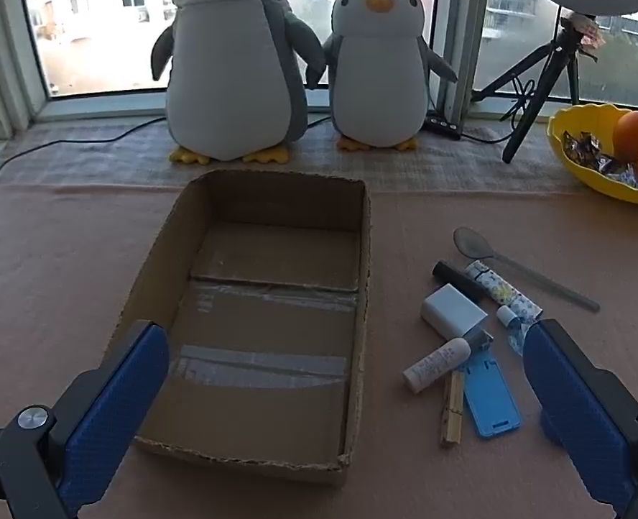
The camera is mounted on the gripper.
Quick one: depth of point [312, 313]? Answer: It's 14.6 inches away.
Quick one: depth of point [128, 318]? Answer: It's 11.9 inches away.
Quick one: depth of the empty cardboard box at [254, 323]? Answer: It's 14.4 inches away.
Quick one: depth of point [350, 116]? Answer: It's 20.2 inches away.
